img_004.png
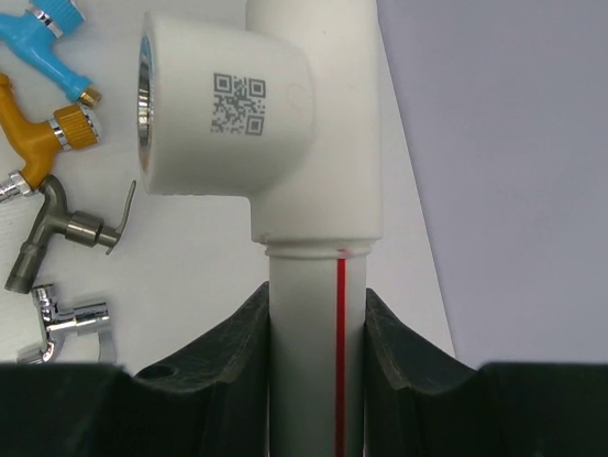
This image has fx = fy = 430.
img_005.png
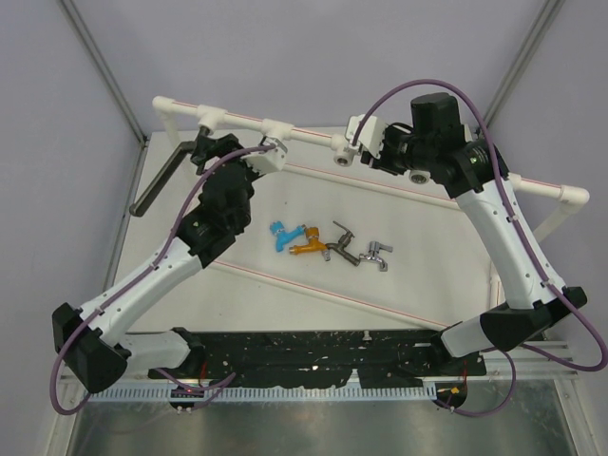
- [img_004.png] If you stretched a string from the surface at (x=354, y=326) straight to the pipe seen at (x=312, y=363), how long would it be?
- 1.4 centimeters.
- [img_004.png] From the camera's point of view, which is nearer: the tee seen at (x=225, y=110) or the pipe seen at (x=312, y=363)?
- The tee.
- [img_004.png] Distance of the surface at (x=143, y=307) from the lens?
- 45.4 centimeters.
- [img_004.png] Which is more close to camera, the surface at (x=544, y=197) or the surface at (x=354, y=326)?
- The surface at (x=354, y=326).
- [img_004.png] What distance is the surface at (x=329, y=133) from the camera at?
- 9.7 centimeters.
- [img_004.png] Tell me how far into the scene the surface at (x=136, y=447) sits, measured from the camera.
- 4.2 centimeters.
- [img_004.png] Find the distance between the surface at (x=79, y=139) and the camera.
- 39.7 centimeters.
